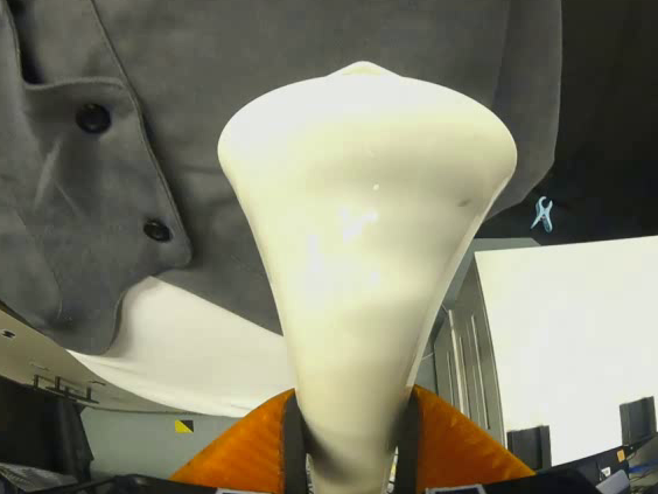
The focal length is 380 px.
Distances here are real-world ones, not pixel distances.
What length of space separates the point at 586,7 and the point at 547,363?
0.898 m

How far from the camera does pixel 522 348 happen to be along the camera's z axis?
531 mm

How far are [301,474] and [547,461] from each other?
21.69 inches

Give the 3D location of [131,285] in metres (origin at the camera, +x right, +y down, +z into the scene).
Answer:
(-0.137, 0.032, 0.234)

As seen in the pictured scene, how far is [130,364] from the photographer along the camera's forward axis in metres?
0.329

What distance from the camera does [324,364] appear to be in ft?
0.373

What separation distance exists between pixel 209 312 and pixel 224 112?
6.72 inches

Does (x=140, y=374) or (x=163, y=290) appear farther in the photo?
(x=140, y=374)

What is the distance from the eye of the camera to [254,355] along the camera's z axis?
316 mm

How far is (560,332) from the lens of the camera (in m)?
0.536

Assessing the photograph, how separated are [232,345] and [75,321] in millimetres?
140

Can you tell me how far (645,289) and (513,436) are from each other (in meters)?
0.453

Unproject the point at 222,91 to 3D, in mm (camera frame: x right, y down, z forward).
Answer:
(-49, -79, 150)

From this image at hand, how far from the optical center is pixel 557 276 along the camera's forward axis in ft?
1.979

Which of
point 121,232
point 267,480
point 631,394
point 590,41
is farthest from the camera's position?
point 590,41

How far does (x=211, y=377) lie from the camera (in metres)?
0.350

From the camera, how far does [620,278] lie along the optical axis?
0.584 metres

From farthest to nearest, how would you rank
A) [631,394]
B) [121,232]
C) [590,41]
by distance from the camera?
1. [590,41]
2. [631,394]
3. [121,232]

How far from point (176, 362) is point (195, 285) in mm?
140

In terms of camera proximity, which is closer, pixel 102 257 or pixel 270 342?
pixel 102 257

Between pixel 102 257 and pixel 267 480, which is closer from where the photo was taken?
pixel 267 480

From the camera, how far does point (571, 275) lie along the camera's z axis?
601 millimetres

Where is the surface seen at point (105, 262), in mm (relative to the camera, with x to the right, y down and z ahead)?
(-148, 13, 217)
